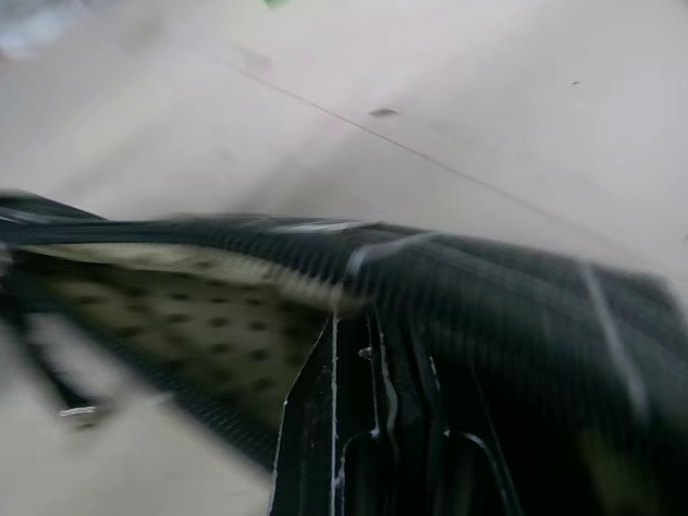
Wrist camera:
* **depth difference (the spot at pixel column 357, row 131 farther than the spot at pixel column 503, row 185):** 54 millimetres.
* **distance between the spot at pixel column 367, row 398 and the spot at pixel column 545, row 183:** 154 millimetres.
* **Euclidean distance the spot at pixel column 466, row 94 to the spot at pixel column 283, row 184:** 110 millimetres.
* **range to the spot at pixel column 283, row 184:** 238 millimetres.
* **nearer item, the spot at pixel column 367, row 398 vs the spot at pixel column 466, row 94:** The spot at pixel column 367, row 398.
